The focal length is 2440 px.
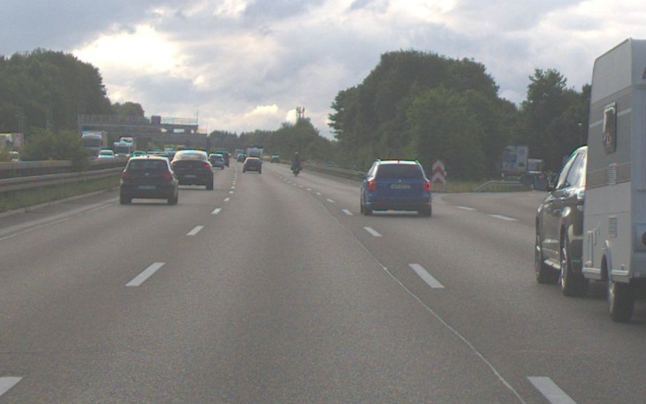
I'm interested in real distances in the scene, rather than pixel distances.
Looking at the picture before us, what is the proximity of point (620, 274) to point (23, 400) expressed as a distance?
897 centimetres

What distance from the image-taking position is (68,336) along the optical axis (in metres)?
20.1

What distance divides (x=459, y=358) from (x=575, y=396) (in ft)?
10.1

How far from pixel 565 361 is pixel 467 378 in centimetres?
156

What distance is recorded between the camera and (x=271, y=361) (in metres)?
18.0

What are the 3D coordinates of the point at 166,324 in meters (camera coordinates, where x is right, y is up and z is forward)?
(-1.37, -1.07, 21.41)

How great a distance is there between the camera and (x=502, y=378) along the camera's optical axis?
16672 mm

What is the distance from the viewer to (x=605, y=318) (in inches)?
901

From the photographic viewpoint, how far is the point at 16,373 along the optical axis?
16.9m

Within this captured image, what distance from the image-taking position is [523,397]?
15.4 metres

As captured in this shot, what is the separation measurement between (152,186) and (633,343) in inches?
2060

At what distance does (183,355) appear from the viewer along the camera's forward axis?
18.4 meters

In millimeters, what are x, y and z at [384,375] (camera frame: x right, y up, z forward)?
(428, -1193, 16954)

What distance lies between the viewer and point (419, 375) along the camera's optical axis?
1701 cm

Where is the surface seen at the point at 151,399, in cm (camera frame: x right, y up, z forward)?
(-106, -121, 1511)

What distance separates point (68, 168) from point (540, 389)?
6161 centimetres

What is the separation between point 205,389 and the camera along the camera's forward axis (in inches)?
620
